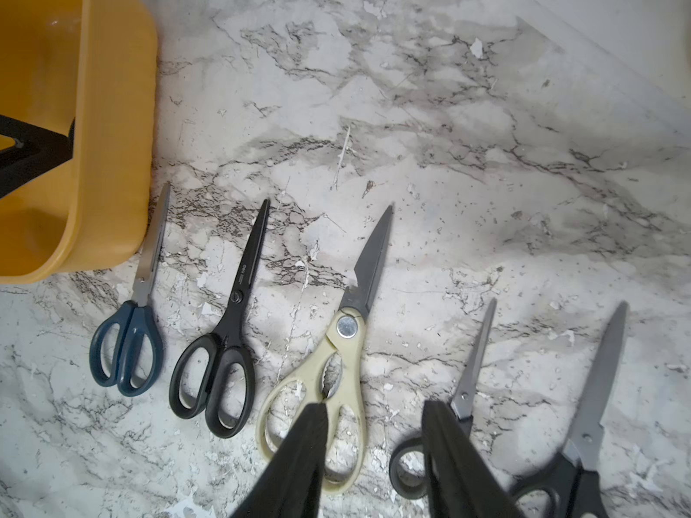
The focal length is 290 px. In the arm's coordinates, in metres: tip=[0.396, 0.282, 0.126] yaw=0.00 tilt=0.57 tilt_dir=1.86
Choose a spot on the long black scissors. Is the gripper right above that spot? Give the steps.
Long black scissors: pixel (568, 479)
Spot straight below the gripper: (397, 345)
Error right in the image: about 0.105 m
Error up in the image: about -0.070 m
Image right, in the arm's axes = (cos(yaw), sin(yaw)) = (cos(0.00), sin(0.00)) = (1.000, 0.000)
Image up, in the arm's axes = (-sin(yaw), cos(yaw)) = (0.000, 1.000)
Move = error right * image right + error up * image up = 0.105 * (1.000, 0.000) + (-0.070) * (0.000, 1.000) = (0.105, -0.070) m
Target = tip + move = (0.396, 0.282) + (0.105, -0.070) = (0.501, 0.212) m
Distance to move = sqrt(0.105^2 + (-0.070)^2) = 0.126 m
Lined up (within 0.02 m)? 0.126 >= 0.02, so no
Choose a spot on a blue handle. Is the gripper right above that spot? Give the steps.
Blue handle: pixel (120, 318)
Spot straight below the gripper: (397, 345)
Error right in the image: about -0.233 m
Error up in the image: about 0.012 m
Image right, in the arm's axes = (cos(yaw), sin(yaw)) = (cos(0.00), sin(0.00)) = (1.000, 0.000)
Image up, in the arm's axes = (-sin(yaw), cos(yaw)) = (0.000, 1.000)
Move = error right * image right + error up * image up = -0.233 * (1.000, 0.000) + 0.012 * (0.000, 1.000) = (-0.233, 0.012) m
Target = tip + move = (0.396, 0.282) + (-0.233, 0.012) = (0.163, 0.294) m
Distance to move = sqrt((-0.233)^2 + 0.012^2) = 0.233 m
Lined up (within 0.02 m)? 0.233 >= 0.02, so no
